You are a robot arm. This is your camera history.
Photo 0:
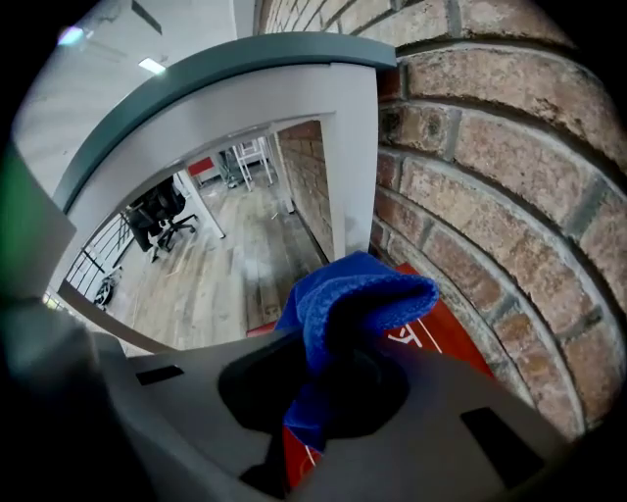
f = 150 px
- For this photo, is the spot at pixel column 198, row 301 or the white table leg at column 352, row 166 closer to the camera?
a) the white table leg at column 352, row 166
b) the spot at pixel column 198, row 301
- a)
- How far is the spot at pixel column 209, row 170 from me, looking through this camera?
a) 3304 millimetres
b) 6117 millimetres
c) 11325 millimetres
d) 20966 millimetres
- a)
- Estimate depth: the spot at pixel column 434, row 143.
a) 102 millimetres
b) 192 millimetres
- a)
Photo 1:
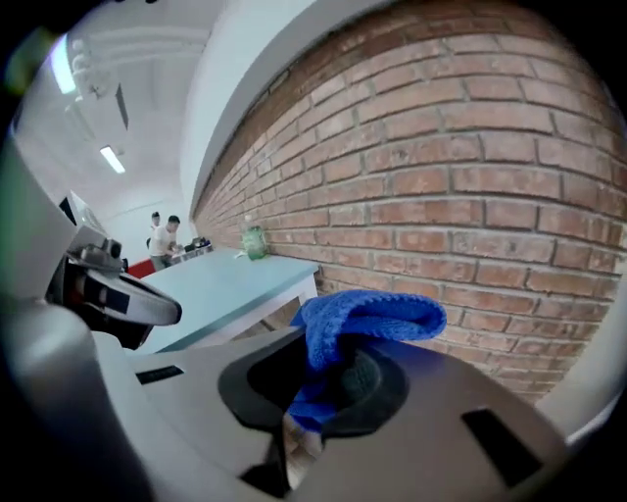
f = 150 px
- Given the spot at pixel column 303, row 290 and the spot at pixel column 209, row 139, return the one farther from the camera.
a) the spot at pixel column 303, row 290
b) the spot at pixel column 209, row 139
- b)
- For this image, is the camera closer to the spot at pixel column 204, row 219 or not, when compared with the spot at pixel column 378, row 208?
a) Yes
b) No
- b)
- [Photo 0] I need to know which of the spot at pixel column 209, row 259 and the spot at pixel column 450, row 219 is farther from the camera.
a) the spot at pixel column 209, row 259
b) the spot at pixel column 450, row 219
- a)
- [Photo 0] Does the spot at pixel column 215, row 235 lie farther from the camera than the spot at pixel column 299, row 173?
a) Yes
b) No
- a)
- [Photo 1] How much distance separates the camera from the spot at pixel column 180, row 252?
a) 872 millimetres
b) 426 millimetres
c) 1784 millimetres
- c)
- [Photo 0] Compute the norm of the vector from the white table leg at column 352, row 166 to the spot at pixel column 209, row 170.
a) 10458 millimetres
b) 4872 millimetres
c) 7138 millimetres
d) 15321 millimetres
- b)
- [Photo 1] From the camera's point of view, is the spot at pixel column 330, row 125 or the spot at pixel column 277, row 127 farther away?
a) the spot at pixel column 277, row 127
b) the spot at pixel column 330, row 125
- a)
